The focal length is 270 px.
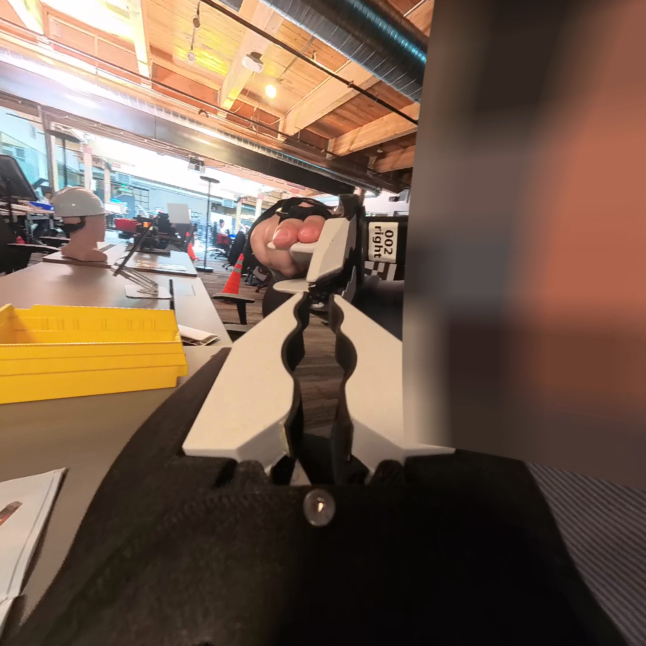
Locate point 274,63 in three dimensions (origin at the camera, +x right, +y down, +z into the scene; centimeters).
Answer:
(-71.5, -378.5, 395.8)

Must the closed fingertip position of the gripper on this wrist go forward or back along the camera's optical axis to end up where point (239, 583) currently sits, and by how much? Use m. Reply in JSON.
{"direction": "back", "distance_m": 0.111}

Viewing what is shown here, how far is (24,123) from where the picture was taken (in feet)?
14.634

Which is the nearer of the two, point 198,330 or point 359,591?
point 359,591

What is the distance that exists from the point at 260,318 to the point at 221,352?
3.571 m

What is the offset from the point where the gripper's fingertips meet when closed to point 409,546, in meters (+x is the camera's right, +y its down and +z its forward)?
(0.014, 0.053, -0.107)

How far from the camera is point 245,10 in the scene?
9.554ft

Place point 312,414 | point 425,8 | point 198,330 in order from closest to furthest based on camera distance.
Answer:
point 198,330 → point 312,414 → point 425,8

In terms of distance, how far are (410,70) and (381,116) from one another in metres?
2.953

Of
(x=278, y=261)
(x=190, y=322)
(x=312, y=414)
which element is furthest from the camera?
(x=312, y=414)

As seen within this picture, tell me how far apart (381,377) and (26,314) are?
746 mm

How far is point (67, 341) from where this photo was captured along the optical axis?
0.572 metres

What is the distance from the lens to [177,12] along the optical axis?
132.29 inches

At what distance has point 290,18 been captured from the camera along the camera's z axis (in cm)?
201.5

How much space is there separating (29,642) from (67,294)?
4.384ft

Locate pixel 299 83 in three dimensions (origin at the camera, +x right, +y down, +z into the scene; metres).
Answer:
(-0.368, -3.821, 4.332)

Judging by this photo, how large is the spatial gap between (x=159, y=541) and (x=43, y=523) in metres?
0.371

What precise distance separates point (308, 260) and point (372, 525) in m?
0.204

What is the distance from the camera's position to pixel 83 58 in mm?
4096

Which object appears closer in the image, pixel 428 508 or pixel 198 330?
pixel 428 508

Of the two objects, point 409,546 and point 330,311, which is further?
point 330,311

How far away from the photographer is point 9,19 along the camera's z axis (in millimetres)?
3731

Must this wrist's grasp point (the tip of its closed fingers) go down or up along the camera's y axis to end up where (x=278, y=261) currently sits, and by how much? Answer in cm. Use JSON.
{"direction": "up", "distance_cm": 3.8}

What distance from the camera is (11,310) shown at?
51.5 cm

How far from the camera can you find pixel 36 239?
12.920ft

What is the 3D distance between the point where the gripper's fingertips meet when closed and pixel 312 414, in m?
1.692

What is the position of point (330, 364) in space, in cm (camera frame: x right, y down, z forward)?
(6.7, 38.9, 251.5)
